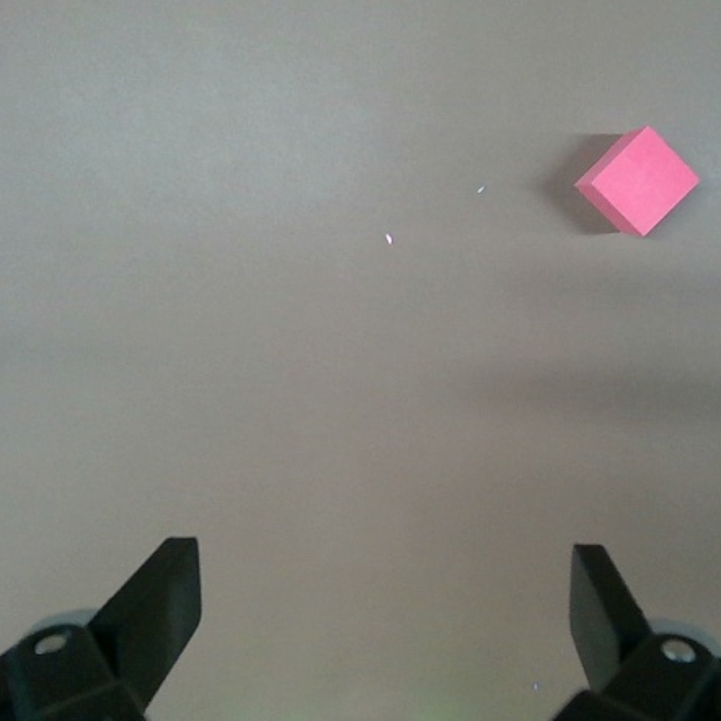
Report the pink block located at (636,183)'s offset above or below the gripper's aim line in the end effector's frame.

0.152 m up

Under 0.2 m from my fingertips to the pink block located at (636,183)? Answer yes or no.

no

